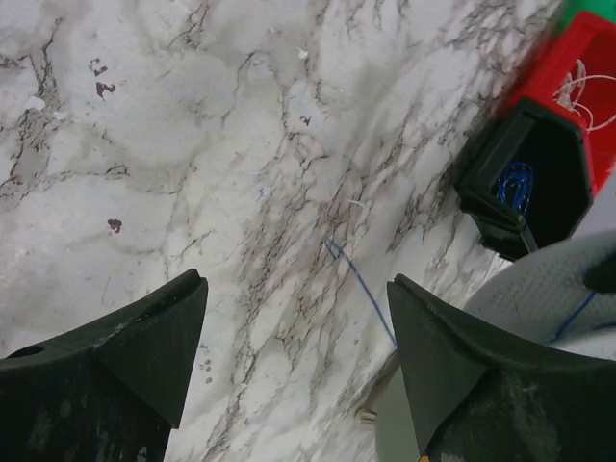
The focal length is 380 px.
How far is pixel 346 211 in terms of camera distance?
341 millimetres

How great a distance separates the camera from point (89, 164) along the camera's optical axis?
0.21 metres

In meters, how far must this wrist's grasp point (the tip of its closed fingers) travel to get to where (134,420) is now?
0.07

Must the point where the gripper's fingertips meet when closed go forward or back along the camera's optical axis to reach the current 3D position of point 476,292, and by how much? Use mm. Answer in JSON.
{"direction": "forward", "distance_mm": 84}

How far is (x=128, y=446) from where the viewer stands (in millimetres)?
87

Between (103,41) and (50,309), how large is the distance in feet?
0.52

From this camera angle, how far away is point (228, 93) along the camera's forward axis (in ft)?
0.81

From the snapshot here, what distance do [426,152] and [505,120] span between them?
0.325 ft

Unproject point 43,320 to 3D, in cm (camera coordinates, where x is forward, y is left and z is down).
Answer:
(22.7, 16.2, 5.2)

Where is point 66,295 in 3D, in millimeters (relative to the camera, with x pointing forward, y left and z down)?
(230, 150, 38)

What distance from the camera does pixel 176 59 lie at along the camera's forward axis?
0.22 m

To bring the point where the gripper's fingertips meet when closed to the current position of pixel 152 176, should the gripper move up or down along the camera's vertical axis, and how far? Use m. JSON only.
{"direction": "up", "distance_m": 0.055}

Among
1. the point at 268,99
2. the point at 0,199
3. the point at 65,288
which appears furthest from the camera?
the point at 268,99

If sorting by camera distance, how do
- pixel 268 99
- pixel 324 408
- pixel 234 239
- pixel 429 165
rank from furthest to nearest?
pixel 324 408
pixel 429 165
pixel 234 239
pixel 268 99

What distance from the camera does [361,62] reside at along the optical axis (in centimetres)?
29.8

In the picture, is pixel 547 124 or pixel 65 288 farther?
pixel 547 124

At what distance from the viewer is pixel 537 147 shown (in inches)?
17.07

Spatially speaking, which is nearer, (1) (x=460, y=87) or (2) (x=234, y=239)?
(2) (x=234, y=239)

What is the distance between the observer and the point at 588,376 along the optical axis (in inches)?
1.70

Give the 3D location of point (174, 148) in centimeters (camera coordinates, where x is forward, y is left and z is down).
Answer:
(23.9, 8.6, -5.4)

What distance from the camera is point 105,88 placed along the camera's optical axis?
207 mm

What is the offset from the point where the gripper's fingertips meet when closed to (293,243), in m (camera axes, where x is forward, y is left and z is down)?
(0.169, 0.009, -0.012)

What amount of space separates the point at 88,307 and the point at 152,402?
0.17m

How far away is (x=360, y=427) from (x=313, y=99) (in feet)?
1.24

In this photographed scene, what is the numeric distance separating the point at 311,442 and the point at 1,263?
1.172 feet

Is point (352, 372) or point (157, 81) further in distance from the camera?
point (352, 372)

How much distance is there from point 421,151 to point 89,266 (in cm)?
30.1
